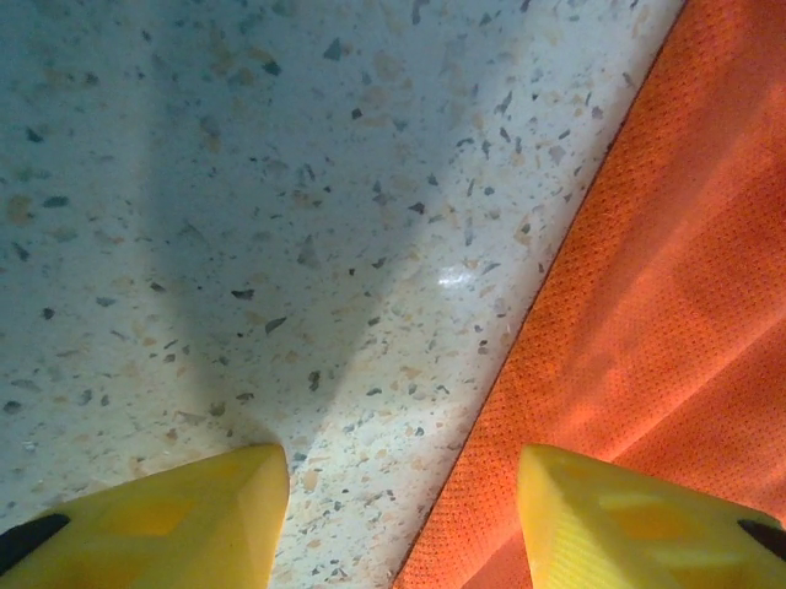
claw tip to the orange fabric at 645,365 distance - 62 millimetres
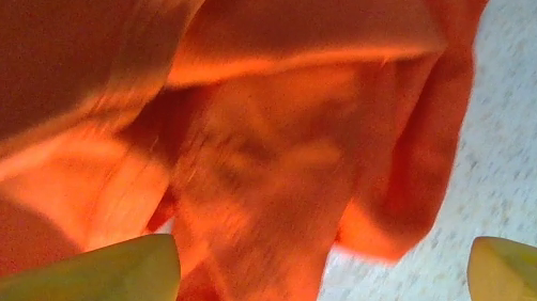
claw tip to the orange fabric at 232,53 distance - 59 millimetres
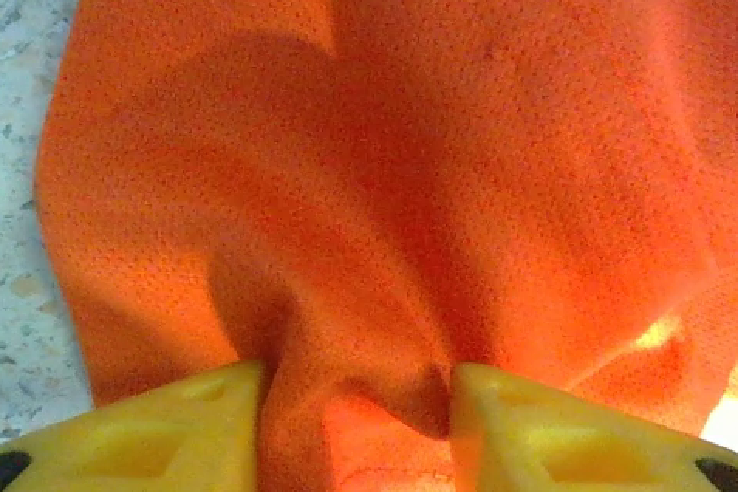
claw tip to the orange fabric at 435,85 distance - 50 millimetres
